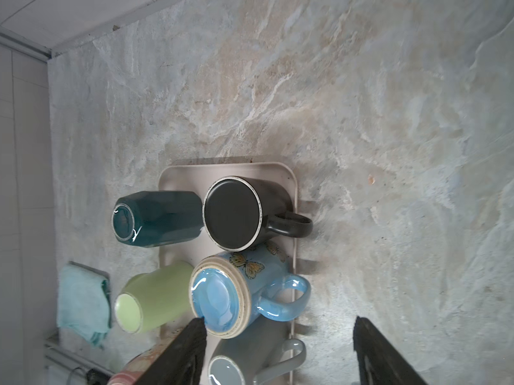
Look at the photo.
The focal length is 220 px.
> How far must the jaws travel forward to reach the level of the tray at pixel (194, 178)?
About 303 mm.
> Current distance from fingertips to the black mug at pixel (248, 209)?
About 153 mm.
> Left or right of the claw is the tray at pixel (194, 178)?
Left.
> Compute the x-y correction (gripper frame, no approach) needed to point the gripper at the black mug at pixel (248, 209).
31 mm left, 21 mm down.
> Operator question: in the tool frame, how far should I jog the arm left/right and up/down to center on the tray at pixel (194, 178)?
145 mm left, 42 mm down.
